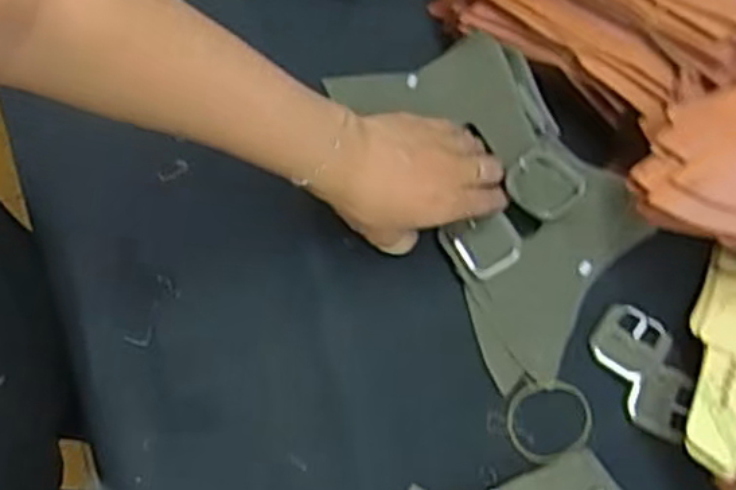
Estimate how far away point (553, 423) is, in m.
0.557
